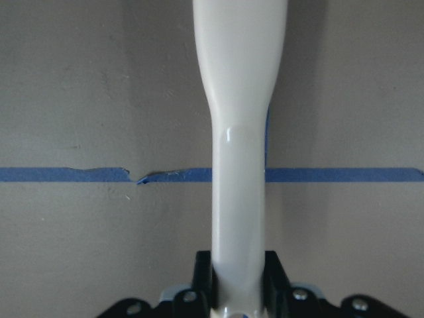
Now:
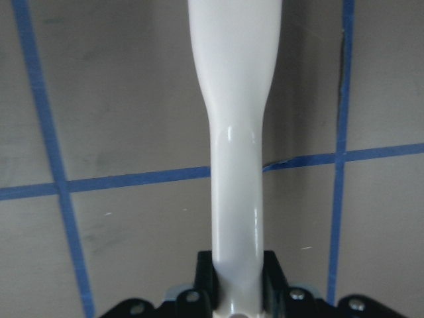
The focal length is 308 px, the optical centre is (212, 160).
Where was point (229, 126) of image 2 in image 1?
moved
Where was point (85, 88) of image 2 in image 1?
out of view
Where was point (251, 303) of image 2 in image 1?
moved
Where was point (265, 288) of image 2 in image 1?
on the gripper
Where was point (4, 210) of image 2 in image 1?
out of view
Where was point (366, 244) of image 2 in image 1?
hidden
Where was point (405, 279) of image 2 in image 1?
out of view
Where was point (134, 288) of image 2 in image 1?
out of view
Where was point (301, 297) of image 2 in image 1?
on the gripper
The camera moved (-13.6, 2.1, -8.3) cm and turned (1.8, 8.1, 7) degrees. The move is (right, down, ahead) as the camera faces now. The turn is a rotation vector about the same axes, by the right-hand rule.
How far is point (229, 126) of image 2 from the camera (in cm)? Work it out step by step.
Same point in image 1: it moved, so can't triangulate
Depth by eye ≈ 12.8 cm
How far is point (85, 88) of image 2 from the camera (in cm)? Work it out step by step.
Same point in image 1: out of view, so can't triangulate
Depth by eye ≈ 22.7 cm
